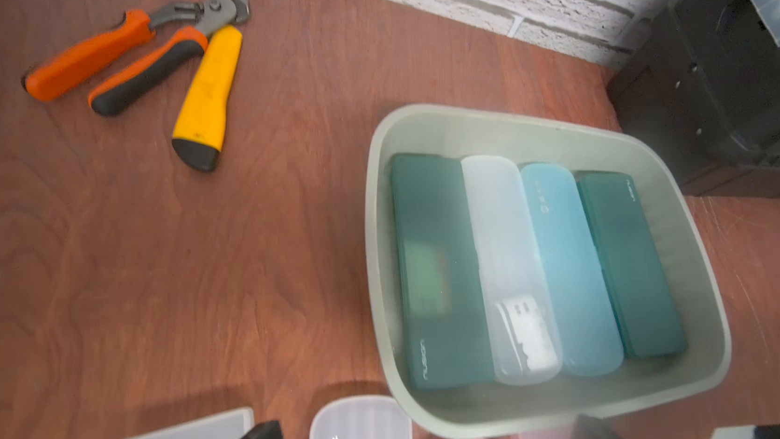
After setting the jaws for the dark green case at (647, 315) and then reaching for the storage box at (544, 136), is the jaw gap too wide or too narrow? Too narrow
Taking x to grow rightward, would the offset dx = x_centre - x_object for the yellow-handled knife at (199, 132) be positive or negative? Positive
